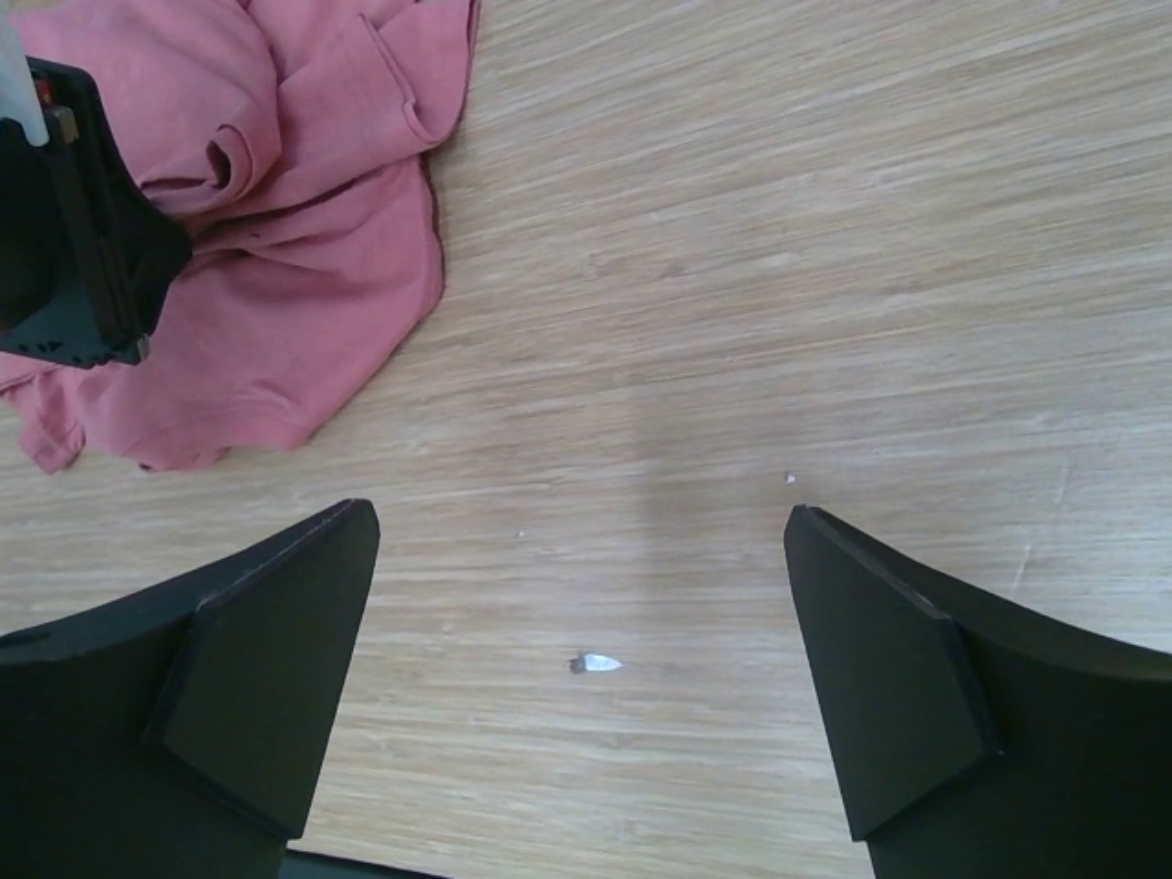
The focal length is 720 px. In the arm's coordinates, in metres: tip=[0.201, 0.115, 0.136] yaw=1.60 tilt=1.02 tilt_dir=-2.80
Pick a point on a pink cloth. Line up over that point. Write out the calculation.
Pink cloth: at (275, 123)
Where the gripper would land: (735, 511)
Gap right in the picture ≈ -0.189 m
Gap up in the picture ≈ 0.166 m
Picture right, in the arm's axes = (cos(yaw), sin(yaw)) = (cos(1.60), sin(1.60)) = (-0.029, 1.000)
Picture up, in the arm's axes = (-sin(yaw), cos(yaw)) = (-1.000, -0.029)
Move = gap right × picture right + gap up × picture up = -0.189 × (-0.029, 1.000) + 0.166 × (-1.000, -0.029) = (-0.161, -0.194) m
New position = tip + move = (0.201, 0.115) + (-0.161, -0.194) = (0.040, -0.079) m
Length of the move = √((-0.161)² + (-0.194)²) = 0.252 m
Lined up already (within 0.02 m)? 0.252 ≥ 0.02, so no
